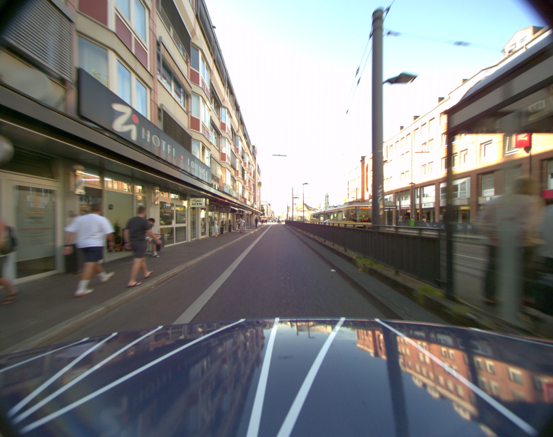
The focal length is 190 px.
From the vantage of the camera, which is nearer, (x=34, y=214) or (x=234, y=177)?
(x=34, y=214)

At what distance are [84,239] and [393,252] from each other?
19.8 ft

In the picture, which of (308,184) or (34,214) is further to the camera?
(308,184)

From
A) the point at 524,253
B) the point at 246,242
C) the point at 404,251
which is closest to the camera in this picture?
the point at 524,253

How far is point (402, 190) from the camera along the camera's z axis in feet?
112

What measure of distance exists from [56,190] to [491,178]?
32.2 meters

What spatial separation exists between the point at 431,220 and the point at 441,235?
864 inches

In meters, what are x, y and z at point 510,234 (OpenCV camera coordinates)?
(2.37, 0.14, 1.98)

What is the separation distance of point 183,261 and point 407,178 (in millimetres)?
37699

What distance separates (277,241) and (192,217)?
6.19 meters

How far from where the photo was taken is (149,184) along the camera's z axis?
8.16 meters

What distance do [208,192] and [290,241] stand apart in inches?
251

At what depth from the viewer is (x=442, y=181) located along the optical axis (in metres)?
26.0

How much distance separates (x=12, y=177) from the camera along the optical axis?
4856 millimetres

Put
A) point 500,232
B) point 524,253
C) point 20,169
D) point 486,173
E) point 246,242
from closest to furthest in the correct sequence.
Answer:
point 524,253, point 500,232, point 20,169, point 246,242, point 486,173

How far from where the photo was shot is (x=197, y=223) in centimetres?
1344

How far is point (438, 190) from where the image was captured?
26701 millimetres

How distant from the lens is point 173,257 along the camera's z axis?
804cm

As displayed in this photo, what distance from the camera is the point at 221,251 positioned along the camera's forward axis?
1012 centimetres

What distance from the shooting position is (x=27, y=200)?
432 cm

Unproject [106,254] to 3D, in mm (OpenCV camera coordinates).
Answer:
(-3623, 702, 4106)

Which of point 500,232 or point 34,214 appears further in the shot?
point 34,214

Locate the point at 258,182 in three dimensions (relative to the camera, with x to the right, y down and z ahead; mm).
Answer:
(-4681, -9627, 48658)
